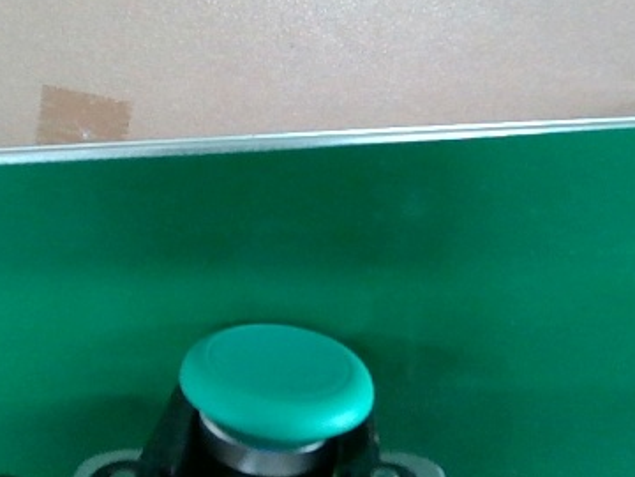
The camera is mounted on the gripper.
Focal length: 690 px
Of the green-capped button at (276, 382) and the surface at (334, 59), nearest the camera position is the green-capped button at (276, 382).
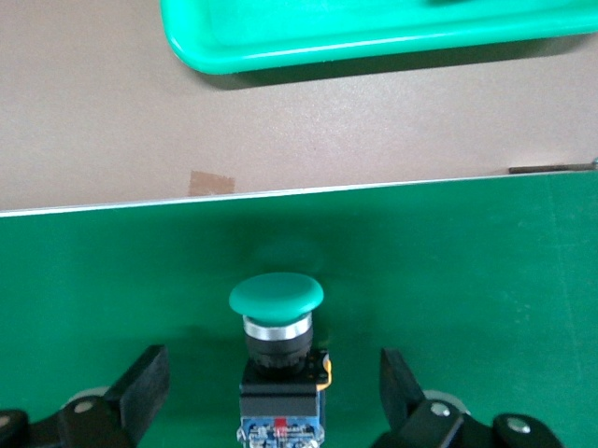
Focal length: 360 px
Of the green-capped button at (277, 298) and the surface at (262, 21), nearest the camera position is the green-capped button at (277, 298).
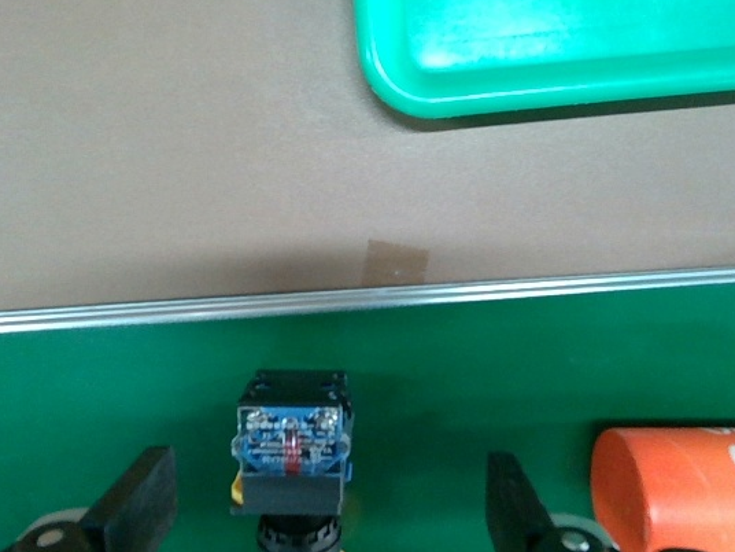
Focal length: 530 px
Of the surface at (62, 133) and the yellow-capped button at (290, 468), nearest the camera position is the yellow-capped button at (290, 468).
